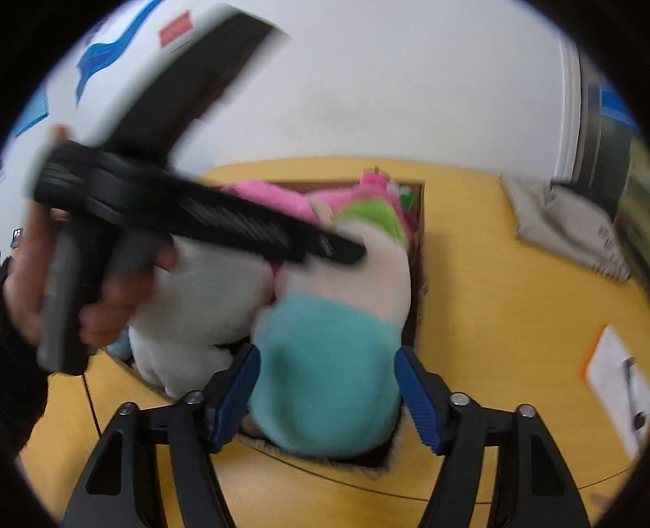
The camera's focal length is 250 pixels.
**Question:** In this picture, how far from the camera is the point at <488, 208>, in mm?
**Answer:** 427mm

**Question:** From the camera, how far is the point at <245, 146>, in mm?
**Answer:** 832mm

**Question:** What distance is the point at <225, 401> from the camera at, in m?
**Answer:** 0.074m

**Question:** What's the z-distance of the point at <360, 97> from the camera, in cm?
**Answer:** 59.4cm

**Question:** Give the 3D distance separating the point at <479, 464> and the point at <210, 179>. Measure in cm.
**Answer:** 98.2cm

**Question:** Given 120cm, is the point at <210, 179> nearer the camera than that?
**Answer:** Yes

